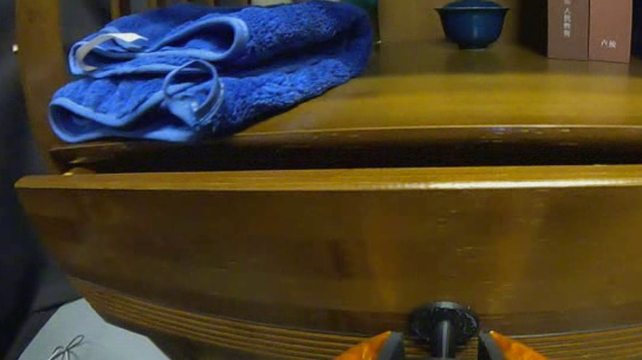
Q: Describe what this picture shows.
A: A gripper with orange parts is at a black knob on a curved wooden drawer front, below a wooden surface holding a folded blue cloth, a small blue pot and some reddish-brown boxes or books.
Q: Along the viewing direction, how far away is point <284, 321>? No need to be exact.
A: 159 millimeters
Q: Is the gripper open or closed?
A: Open, with its fingers apart.
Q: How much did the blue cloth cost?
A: The photo can't tell.
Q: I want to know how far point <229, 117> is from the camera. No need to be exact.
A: 167 millimeters
